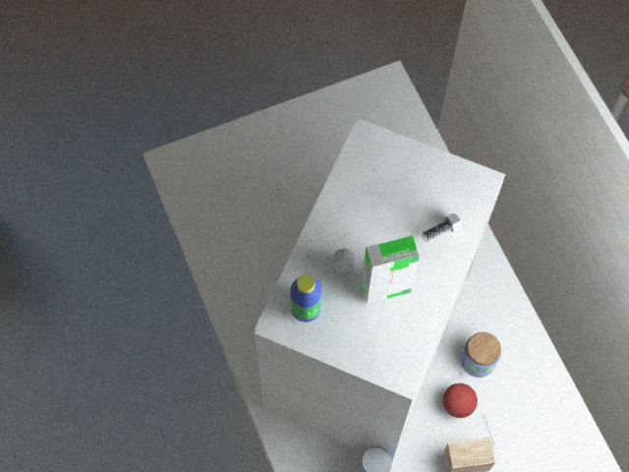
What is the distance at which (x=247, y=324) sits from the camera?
253.2 cm

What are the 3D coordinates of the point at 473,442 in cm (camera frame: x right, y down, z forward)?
(33.7, 43.7, 234.3)

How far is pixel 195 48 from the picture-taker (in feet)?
12.985

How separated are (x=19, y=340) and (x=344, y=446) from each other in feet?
4.863

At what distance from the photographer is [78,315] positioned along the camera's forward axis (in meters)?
3.539

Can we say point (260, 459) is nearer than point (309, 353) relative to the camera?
No

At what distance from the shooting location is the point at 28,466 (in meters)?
3.338

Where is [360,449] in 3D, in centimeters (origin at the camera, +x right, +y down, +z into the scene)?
(10.0, 46.6, 240.3)

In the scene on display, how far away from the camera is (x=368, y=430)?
2234 millimetres

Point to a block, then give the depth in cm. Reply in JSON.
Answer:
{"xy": [470, 455], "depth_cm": 233.1}

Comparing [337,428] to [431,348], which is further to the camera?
[337,428]

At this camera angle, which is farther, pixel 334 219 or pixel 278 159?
pixel 278 159

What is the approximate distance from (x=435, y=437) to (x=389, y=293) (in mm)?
571

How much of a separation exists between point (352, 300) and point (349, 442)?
504 millimetres

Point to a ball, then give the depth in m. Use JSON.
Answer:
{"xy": [344, 260], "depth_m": 1.996}

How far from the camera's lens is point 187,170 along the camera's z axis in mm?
2694

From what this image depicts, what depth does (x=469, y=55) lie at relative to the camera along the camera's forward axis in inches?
111.98

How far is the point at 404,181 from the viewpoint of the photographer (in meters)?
2.111

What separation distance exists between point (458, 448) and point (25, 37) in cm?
241.5
